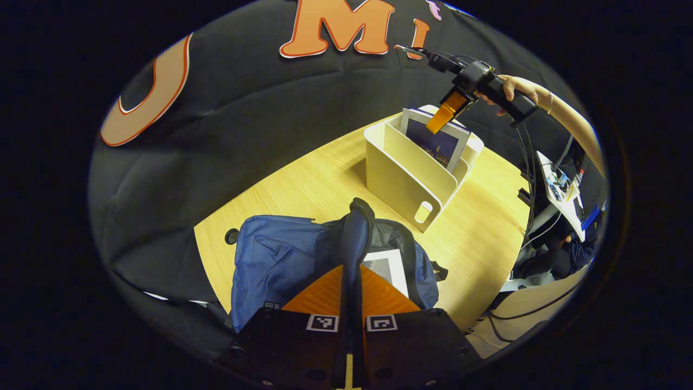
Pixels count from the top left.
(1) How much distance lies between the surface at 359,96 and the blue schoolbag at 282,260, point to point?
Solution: 60.0 cm
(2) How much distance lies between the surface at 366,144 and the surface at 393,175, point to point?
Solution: 9.9 cm
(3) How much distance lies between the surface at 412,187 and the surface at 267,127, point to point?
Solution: 38.1 cm
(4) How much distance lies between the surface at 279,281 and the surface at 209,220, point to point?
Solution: 40.0 cm
